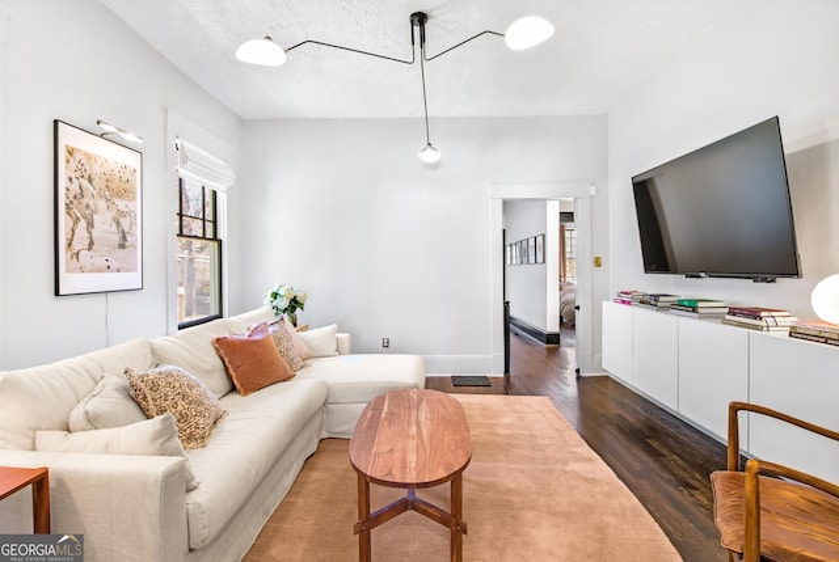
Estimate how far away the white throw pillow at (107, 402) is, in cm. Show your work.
Endpoints: (68, 418), (146, 418)
True size ≈ 30.7 cm
Size in pixels = 146 - 68 = 78 px
Focal length ≈ 360 px
Distance = focal length × true size / size in pixels = 360 × 30.7 / 78 = 141.7 cm
